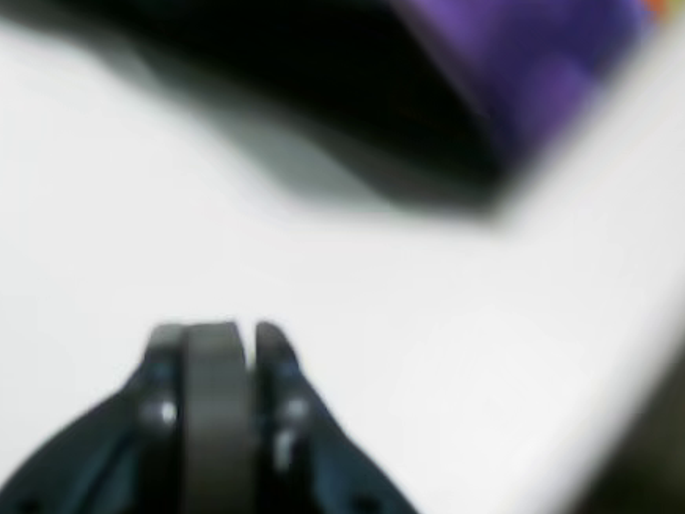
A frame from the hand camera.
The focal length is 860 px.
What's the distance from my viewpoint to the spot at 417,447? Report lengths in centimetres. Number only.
17.5
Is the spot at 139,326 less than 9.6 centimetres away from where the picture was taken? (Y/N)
N
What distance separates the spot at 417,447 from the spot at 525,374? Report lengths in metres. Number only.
0.028
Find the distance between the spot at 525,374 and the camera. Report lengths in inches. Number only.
7.3
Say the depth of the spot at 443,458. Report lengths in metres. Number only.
0.174
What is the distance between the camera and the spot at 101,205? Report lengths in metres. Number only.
0.208
